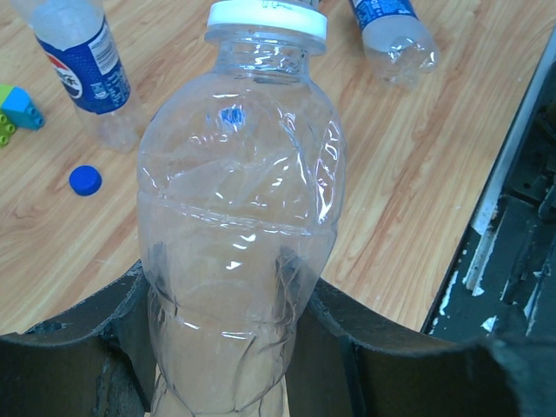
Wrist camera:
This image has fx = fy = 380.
**Is the Euclidean distance from the gripper fingertips to the blue cap near 86,182 greater than 12 centimeters?
A) No B) Yes**
B) Yes

**In this image, would the blue cap near 86,182 be right or left of the bottle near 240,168?
A) right B) left**
B) left

